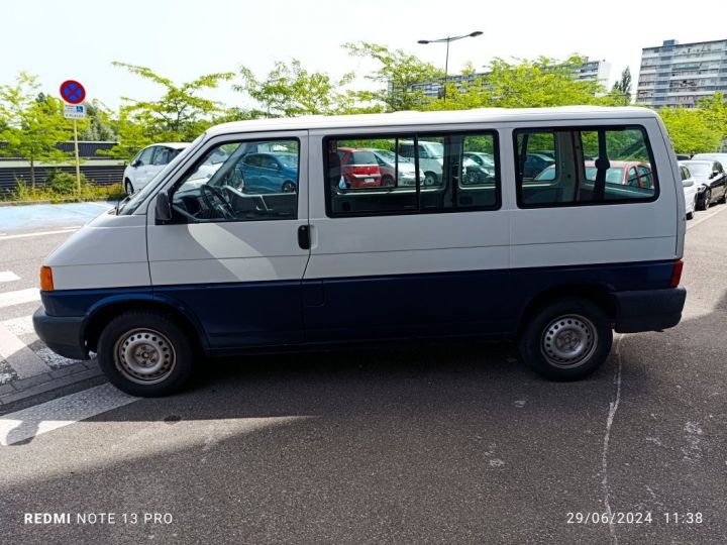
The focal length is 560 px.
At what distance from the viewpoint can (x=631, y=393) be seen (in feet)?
14.5

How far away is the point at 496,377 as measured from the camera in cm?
470

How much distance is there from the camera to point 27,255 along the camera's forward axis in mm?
9258

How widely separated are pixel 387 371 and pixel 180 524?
90.5 inches

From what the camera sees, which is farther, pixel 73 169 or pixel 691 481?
pixel 73 169

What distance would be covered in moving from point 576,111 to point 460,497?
9.75 feet

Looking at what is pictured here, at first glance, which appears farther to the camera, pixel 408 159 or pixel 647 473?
pixel 408 159

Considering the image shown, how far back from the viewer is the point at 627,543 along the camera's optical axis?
2.77 m

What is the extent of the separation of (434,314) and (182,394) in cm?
210

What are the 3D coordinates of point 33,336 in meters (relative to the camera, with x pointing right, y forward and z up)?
(-3.35, 5.66, -0.65)

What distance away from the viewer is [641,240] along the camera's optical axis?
4.36m

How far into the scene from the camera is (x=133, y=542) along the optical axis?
2.79 m

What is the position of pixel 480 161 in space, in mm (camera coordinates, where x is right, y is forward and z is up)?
(884, 4223, 838)

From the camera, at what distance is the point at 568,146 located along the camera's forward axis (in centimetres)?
429

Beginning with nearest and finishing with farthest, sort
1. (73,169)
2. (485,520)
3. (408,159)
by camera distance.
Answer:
(485,520)
(408,159)
(73,169)

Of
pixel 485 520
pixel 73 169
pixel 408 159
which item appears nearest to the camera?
pixel 485 520

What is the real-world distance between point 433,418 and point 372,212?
5.14ft

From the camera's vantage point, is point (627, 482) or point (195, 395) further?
point (195, 395)

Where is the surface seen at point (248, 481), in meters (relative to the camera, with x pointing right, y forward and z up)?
(-0.67, 3.28, -1.23)

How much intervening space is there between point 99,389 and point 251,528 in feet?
7.68

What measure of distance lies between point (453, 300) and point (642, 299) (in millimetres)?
1518

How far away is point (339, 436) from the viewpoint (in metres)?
3.78

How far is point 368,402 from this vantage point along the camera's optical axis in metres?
4.28
